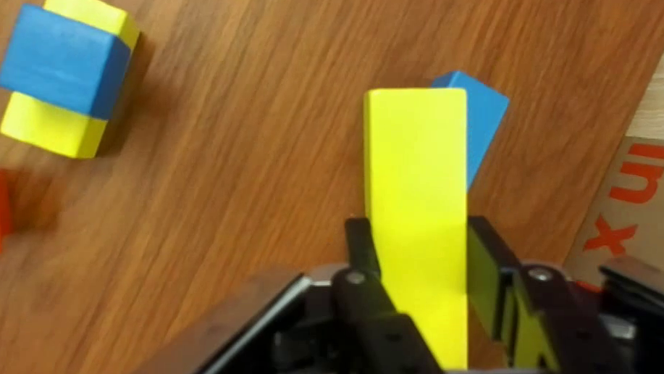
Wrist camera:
depth of the surface at 192,179
A rough figure will do. Answer in a sentence.
=> The z-distance from the camera to the surface at 192,179 is 9 inches.
Check whether the distance from the camera to the blue block at 484,117 exceeds 22 inches. Reply YES or NO.
=> NO
Tell me the distance between the camera and the surface at 563,149. A rough figure will do. Answer in a sentence.
=> The surface at 563,149 appears at a camera distance of 10 inches.
Compute the depth of the surface at 48,238 in camera coordinates. A rough figure will do. Answer in a sentence.
=> The range from the camera to the surface at 48,238 is 9 inches.
Depth of the surface at 224,14 from the viewer? A rough figure will do. Answer in a sentence.
=> The surface at 224,14 is at a depth of 9 inches.
